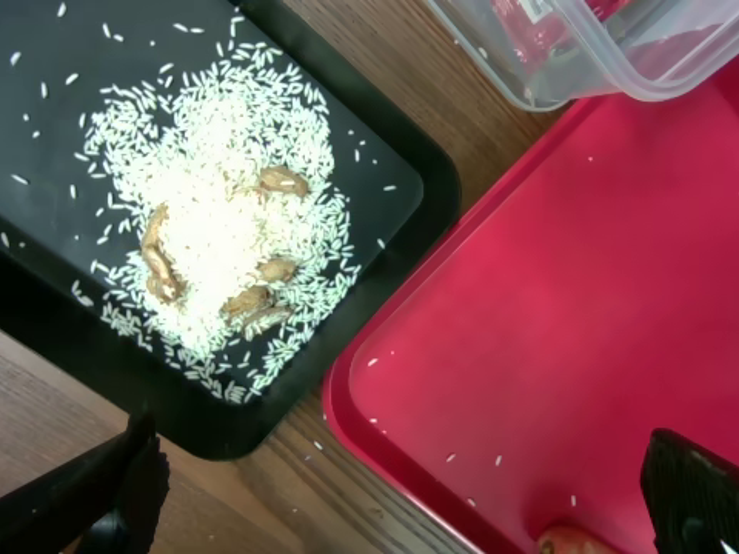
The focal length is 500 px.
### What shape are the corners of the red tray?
Rounded

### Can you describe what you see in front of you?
A black tray holding a pile of white rice with some brown lumpy pieces sits on a wooden surface beside a red tray and a clear plastic container.

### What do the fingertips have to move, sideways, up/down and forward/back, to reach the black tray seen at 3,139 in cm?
18.8 cm to the left / 2.9 cm up / 16.6 cm forward

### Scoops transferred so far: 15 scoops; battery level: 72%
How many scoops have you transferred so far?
I have transferred 15 scoops so far.

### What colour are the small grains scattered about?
White

